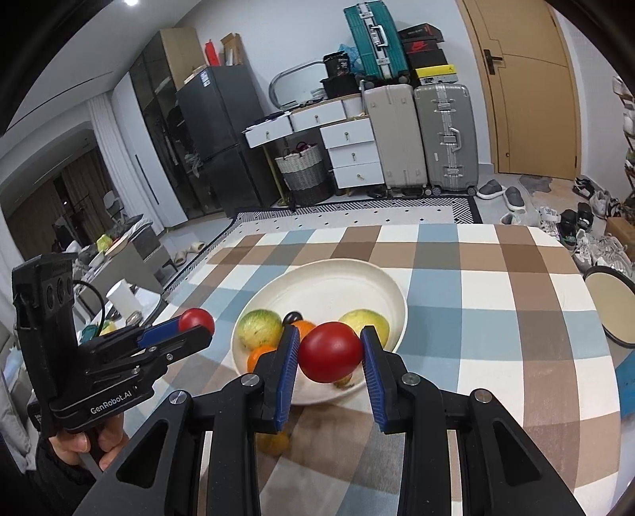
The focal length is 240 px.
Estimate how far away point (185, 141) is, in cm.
186.8
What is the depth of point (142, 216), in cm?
142.7
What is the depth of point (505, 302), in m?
0.212
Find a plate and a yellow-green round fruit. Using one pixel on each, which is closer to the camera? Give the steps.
Plate: pixel (325, 289), depth ~ 30.9 cm
Yellow-green round fruit: pixel (360, 318), depth ~ 19.9 cm
Depths: 19.9 < 30.9
Closer to the camera: yellow-green round fruit
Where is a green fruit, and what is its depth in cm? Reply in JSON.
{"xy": [258, 328], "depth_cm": 23.1}
